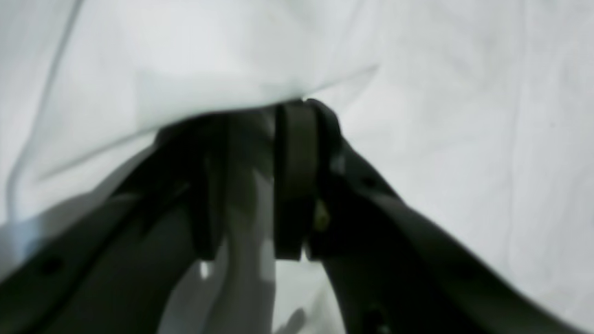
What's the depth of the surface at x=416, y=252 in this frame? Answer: around 6.5 centimeters
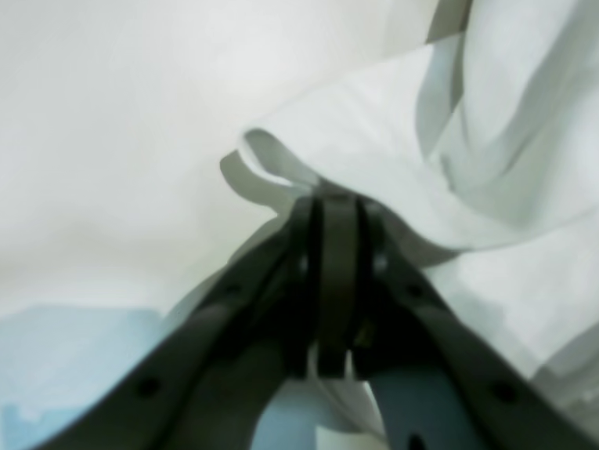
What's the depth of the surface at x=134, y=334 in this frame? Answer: around 13.3 centimeters
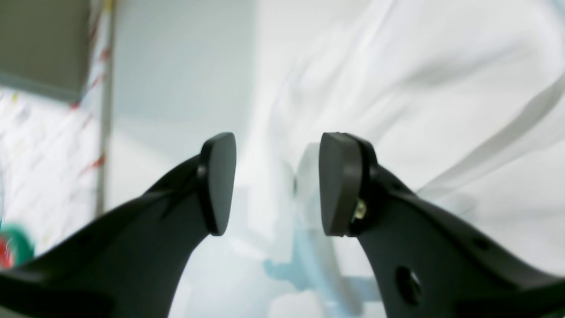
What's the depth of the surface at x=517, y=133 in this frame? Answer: around 15.8 centimeters
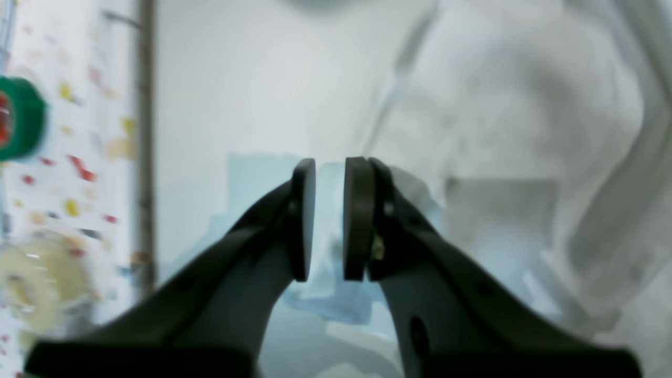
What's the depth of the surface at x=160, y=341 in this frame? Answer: around 4.7 centimeters
